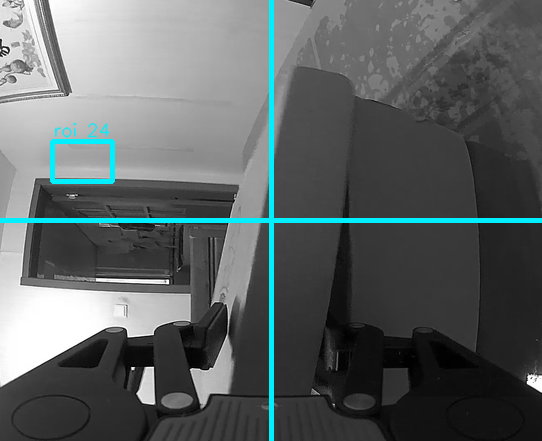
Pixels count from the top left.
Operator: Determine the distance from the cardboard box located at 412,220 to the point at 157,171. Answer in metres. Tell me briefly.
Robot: 2.37 meters or so.
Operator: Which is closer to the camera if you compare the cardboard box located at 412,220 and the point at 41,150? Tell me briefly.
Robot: That would be the cardboard box located at 412,220.
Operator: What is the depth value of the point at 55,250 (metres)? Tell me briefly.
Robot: Estimated at 2.54 meters.
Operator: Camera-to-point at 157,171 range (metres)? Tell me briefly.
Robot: Somewhere near 2.29 meters.
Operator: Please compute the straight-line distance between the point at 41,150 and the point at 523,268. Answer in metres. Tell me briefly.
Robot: Just about 2.53 meters.
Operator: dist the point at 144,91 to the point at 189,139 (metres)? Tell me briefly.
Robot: 0.52 meters or so.
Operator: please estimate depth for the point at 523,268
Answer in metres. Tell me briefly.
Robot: About 0.14 meters.
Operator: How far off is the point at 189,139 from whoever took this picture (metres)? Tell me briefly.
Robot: Somewhere near 1.89 meters.
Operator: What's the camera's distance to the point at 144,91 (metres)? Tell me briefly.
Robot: 1.41 meters from the camera.
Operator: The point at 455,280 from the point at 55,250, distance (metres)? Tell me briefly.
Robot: That's roughly 3.30 meters.
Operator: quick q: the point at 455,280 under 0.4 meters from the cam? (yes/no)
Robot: yes
